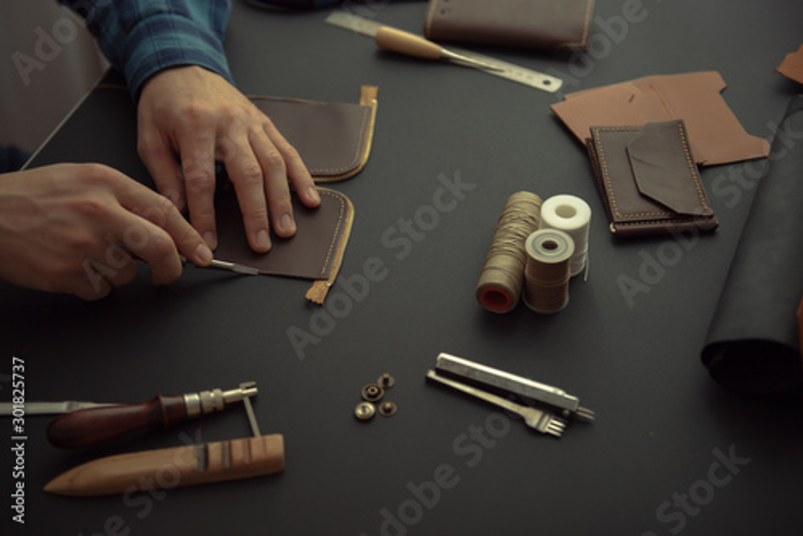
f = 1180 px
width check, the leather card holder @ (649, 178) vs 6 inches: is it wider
No
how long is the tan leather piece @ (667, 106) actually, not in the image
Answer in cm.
Best guess, 15.2 centimeters.
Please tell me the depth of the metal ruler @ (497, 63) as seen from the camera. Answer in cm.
About 92.5 centimeters from the camera.
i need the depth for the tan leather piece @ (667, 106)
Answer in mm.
Roughly 863 millimeters.
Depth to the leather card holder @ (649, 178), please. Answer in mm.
Somewhere near 800 millimeters.
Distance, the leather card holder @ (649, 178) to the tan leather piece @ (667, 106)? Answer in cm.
About 8.9 centimeters apart.
